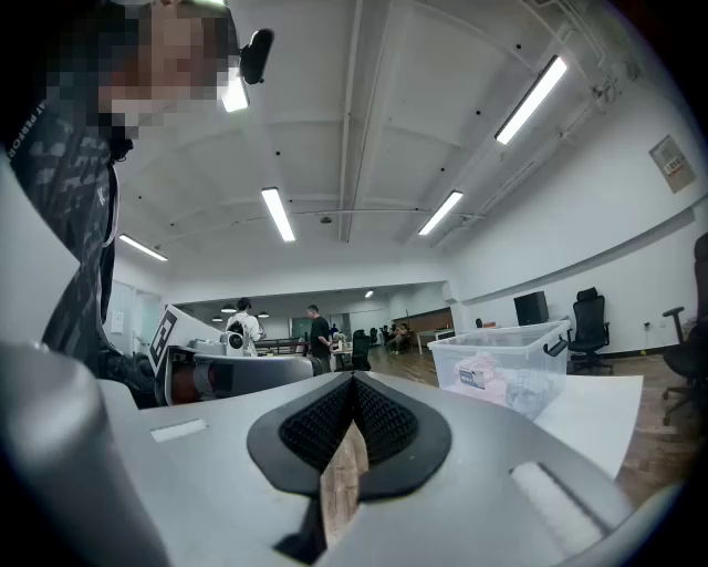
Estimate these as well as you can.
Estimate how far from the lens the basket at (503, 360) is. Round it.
That's 0.4 metres.

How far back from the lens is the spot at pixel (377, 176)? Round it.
Close to 2.4 metres.

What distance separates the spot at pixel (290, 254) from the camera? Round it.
Roughly 3.9 metres.

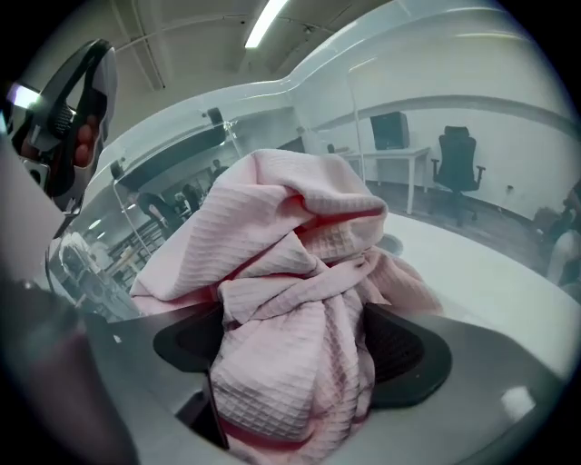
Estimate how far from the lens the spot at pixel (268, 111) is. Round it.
That's 2.4 metres.

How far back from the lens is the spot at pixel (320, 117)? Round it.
Close to 2.5 metres.

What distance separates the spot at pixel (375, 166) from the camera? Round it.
Roughly 2.1 metres.

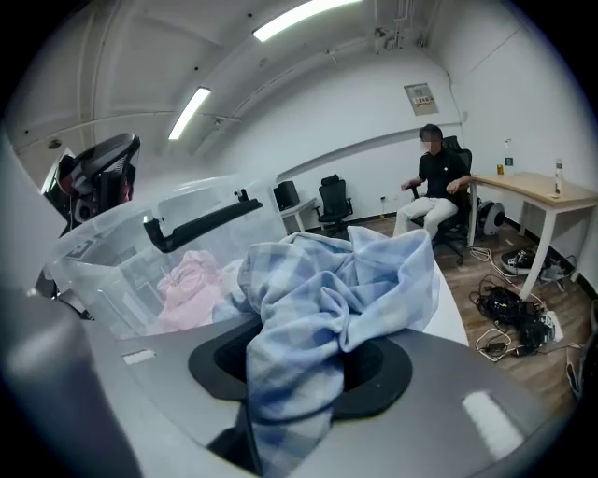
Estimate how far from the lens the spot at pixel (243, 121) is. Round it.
That's 2.4 metres.

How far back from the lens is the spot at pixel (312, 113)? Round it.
Close to 2.0 metres.

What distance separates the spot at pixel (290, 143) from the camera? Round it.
Roughly 2.4 metres.

